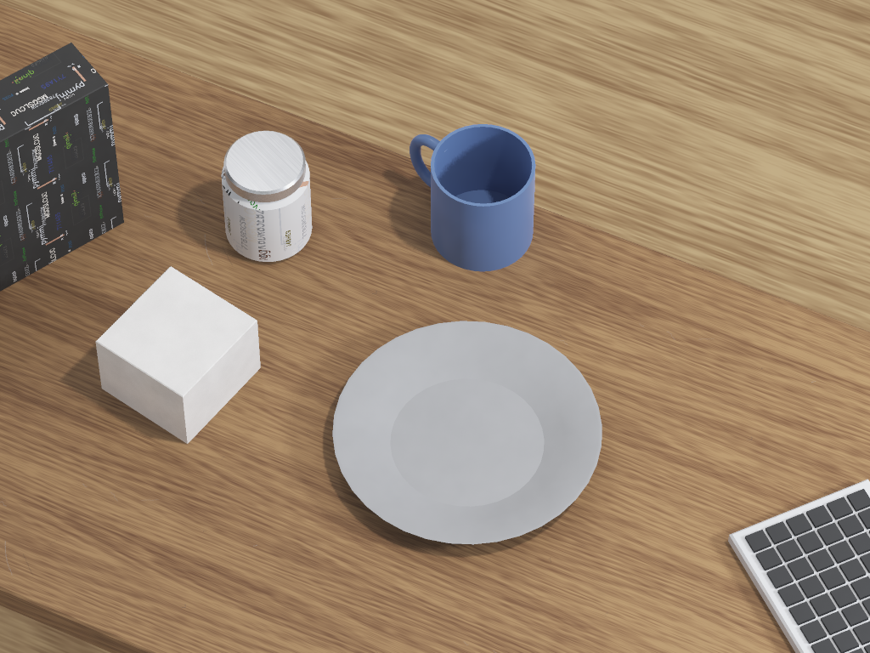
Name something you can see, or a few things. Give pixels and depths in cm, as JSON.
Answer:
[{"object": "mug", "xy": [479, 195], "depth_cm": 315.9}, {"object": "box", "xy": [178, 354], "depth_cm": 297.6}]

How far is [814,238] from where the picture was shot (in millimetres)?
4166

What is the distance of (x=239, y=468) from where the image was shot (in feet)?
9.82

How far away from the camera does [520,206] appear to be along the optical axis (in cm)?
306.1

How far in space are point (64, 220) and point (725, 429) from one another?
1.953 feet

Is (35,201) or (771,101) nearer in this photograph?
(35,201)

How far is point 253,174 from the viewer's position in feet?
10.01

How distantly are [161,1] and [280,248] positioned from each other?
1.34 m

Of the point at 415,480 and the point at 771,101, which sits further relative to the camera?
the point at 771,101

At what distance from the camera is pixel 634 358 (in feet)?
10.04

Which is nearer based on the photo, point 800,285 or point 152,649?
point 152,649

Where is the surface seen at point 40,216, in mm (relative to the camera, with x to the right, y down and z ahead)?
(-337, -94, 3061)

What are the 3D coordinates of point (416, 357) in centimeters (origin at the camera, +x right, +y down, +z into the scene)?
(-1.6, 2.6, 304.4)

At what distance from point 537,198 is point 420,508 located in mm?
1284

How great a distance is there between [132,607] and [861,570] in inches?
23.37

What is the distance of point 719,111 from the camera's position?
4.28 metres

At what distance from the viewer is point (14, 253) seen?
3075 mm

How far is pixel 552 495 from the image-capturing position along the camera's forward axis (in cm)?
296.1
